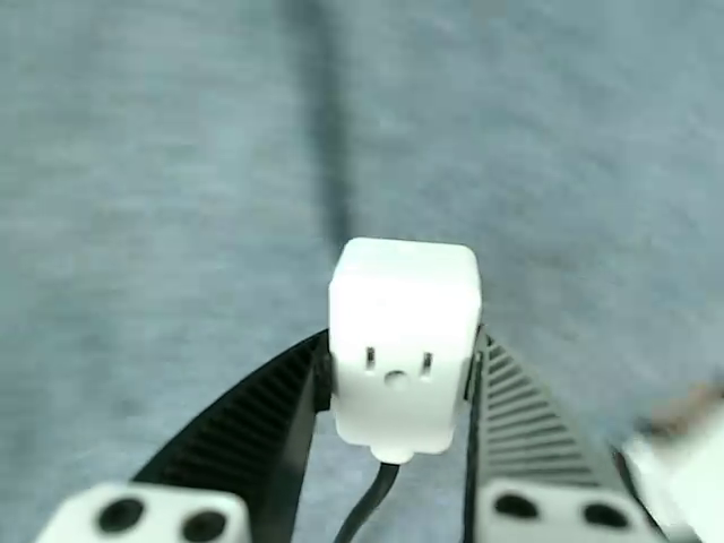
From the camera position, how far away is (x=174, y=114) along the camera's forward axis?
0.435 ft

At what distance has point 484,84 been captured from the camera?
0.14m

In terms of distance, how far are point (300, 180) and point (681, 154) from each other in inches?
4.52

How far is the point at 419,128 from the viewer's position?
0.467 feet

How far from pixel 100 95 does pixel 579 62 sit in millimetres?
123

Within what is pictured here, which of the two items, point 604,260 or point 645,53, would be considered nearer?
point 645,53

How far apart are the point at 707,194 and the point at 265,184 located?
14.0 centimetres

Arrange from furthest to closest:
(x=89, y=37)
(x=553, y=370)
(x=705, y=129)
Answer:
(x=553, y=370) > (x=705, y=129) > (x=89, y=37)

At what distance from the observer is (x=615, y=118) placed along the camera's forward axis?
0.15 m

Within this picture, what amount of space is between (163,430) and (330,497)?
3.04 inches

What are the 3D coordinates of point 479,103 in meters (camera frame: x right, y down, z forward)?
(0.034, -0.044, 0.141)

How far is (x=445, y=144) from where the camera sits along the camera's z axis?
14.6cm

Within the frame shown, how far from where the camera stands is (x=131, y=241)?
0.486 ft

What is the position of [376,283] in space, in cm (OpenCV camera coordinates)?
(0.5, 0.4, 10.7)

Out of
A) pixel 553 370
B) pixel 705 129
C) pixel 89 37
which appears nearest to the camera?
pixel 89 37

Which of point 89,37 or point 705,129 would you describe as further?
point 705,129

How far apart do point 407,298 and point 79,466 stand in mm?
154

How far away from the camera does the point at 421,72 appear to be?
134 millimetres

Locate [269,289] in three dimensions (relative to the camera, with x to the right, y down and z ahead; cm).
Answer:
(-2.6, 0.7, 16.1)

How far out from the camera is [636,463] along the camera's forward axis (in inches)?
8.07

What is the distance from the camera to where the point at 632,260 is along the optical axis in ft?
0.58

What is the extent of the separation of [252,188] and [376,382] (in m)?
0.07
